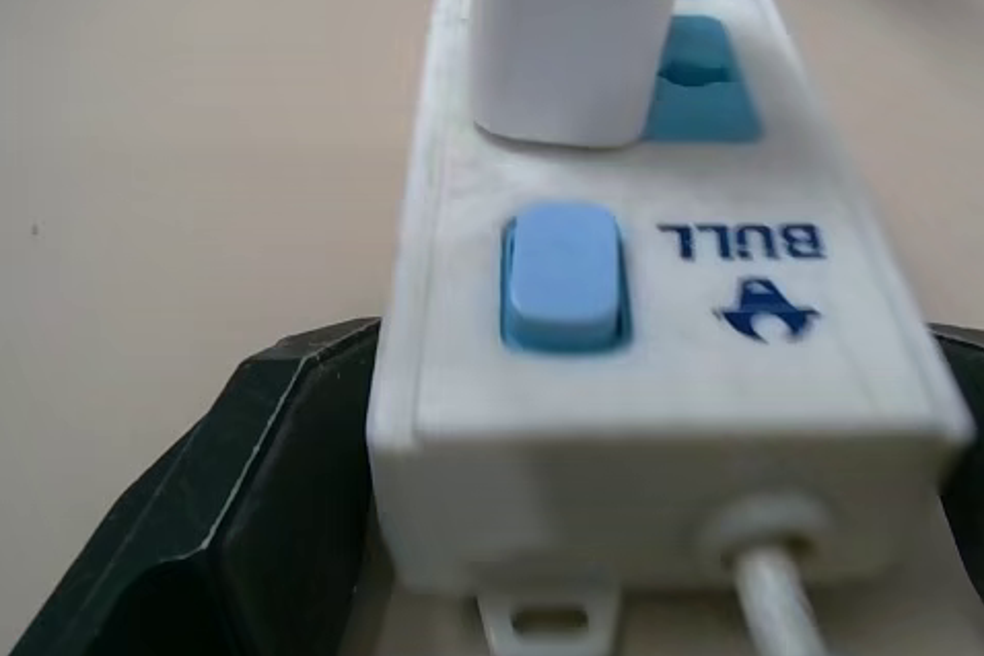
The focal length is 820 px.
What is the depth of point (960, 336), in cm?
8.4
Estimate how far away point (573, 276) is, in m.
0.078
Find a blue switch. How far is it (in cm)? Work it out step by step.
Pixel: (563, 276)
Edges: (501, 277), (624, 277)
Size in pixels = 624 - 501 = 123 px
Actual size ~ 1.2 cm
Distance = focal length * actual size / size in pixels = 820 * 1.2 / 123 = 8.0 cm
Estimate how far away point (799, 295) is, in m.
0.081
